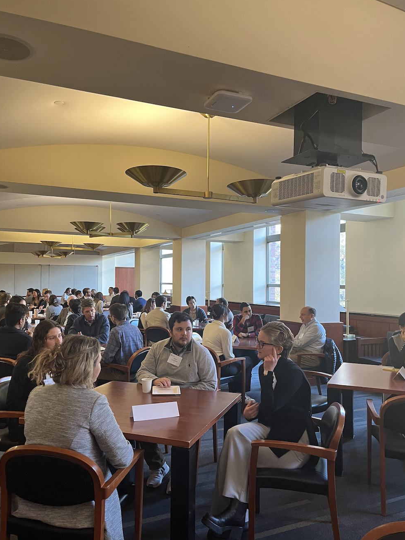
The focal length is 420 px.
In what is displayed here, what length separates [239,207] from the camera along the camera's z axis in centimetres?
615

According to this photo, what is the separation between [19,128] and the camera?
402 cm

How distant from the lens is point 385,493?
100 inches

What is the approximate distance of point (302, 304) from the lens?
5.92 meters

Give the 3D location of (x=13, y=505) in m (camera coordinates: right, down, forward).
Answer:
(-0.78, 0.97, 1.69)

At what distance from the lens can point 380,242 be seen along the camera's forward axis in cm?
720

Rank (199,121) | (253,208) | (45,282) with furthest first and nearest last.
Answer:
(45,282), (253,208), (199,121)

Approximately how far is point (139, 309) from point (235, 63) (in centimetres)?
805

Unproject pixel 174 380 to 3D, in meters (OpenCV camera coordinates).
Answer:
(-0.20, 0.80, 3.01)

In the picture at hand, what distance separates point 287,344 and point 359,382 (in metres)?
0.99

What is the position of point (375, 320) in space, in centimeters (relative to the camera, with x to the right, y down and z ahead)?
(285, 84, 692)

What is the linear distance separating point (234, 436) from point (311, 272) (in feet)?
12.9

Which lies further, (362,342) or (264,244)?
(264,244)

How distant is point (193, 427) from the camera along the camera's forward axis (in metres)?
2.06

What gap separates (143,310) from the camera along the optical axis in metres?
7.31

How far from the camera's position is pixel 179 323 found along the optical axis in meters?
3.06

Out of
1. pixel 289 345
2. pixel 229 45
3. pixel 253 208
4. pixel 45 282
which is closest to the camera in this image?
pixel 229 45

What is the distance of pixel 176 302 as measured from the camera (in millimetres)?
10336

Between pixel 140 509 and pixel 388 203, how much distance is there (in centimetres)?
621

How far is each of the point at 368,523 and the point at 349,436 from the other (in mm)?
1401

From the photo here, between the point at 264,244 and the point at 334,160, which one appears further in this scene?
the point at 264,244

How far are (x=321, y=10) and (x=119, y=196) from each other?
339 centimetres
